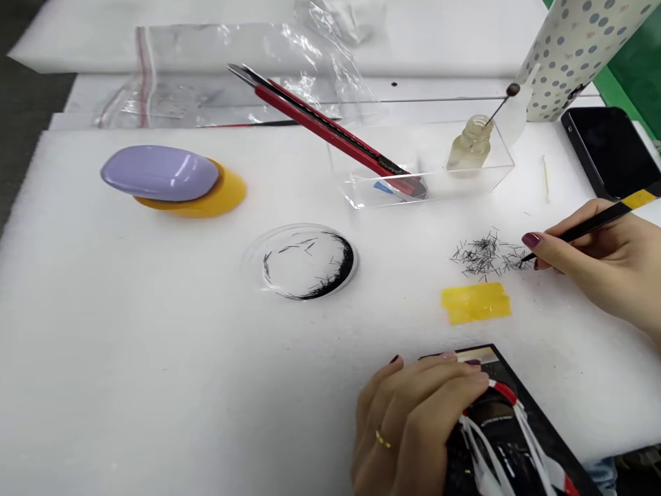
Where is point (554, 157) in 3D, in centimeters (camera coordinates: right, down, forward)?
(20.7, -12.3, 14.8)

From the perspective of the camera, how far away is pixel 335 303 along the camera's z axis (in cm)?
18.1

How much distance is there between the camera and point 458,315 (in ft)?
0.478

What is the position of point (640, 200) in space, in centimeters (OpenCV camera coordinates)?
(16.6, -3.7, 6.3)

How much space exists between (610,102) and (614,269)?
1.115 feet

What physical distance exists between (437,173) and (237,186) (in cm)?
17.0

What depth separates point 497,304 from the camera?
0.137 meters

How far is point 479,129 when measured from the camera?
0.114 meters

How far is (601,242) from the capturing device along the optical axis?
86 millimetres

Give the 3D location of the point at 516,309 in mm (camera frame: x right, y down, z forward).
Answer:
(136, 66, 130)

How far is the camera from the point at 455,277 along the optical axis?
153 mm

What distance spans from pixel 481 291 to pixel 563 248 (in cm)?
7.5

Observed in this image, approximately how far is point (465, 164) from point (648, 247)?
5.25 inches

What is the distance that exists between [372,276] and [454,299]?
7.0 centimetres

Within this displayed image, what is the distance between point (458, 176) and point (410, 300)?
5.47 inches

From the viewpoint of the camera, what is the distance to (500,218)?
0.153 meters

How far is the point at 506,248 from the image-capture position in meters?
0.144

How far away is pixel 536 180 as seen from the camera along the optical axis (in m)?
0.149
